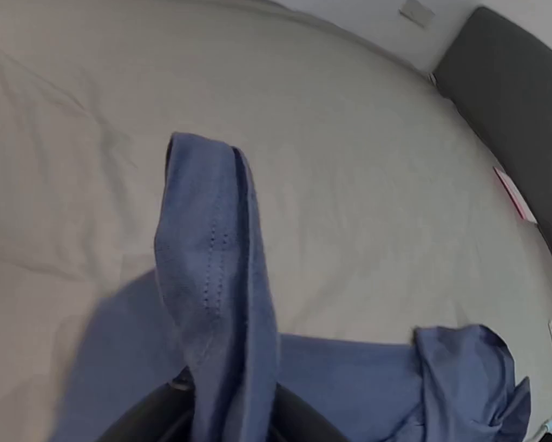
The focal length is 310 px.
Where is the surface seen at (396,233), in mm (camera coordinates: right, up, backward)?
(164, -16, -401)

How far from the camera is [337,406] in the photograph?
21.2 cm

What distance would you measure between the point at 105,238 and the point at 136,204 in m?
0.046

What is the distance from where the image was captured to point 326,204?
1.217ft

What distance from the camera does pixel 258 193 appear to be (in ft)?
1.092

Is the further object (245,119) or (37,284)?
(245,119)

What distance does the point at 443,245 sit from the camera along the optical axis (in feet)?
1.450

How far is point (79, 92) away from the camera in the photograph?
31.9 centimetres

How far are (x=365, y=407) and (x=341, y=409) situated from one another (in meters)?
0.026

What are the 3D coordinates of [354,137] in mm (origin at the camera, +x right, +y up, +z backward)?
(140, 143, -518)

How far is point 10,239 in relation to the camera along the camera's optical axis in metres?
0.185

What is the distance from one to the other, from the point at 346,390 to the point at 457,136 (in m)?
0.945

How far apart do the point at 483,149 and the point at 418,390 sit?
41.65 inches

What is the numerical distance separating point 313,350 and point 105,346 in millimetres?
160

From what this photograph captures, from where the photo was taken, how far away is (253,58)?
1.882ft

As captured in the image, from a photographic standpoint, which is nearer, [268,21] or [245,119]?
[245,119]

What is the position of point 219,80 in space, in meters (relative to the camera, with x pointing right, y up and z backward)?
(-0.085, 0.227, -0.458)

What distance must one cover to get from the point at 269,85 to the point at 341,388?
479 millimetres

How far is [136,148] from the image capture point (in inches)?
11.78

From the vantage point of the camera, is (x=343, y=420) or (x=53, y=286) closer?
(x=53, y=286)

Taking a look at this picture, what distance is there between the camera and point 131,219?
248 millimetres

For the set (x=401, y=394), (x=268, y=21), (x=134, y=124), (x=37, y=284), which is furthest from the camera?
(x=268, y=21)

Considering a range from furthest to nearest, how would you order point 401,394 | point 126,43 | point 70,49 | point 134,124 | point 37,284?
point 126,43 > point 70,49 > point 134,124 > point 401,394 > point 37,284
